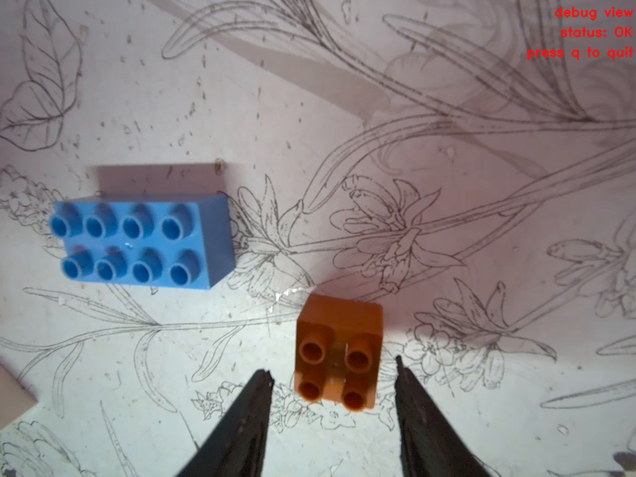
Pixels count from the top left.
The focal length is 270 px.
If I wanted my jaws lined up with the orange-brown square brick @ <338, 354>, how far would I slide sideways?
That's 0.2 cm to the right.
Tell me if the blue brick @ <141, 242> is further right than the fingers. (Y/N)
N
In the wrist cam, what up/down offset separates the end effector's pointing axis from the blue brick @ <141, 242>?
Target offset 3.9 cm up.
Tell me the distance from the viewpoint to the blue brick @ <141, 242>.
It's about 10.2 cm away.
